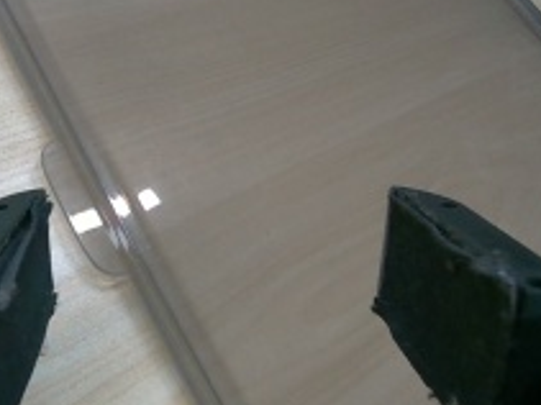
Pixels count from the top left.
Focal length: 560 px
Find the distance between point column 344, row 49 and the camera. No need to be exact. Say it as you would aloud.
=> Twenty-six centimetres
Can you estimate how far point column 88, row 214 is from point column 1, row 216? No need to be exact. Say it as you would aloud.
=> Seven centimetres
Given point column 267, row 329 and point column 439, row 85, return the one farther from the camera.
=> Point column 439, row 85
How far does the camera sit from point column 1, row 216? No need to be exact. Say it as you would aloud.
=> Eight centimetres
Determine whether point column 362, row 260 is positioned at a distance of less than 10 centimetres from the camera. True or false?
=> False
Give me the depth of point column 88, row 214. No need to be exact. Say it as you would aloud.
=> Fifteen centimetres
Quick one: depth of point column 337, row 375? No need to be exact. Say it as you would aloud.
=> Seventeen centimetres
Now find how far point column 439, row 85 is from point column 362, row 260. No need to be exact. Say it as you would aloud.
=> Twelve centimetres
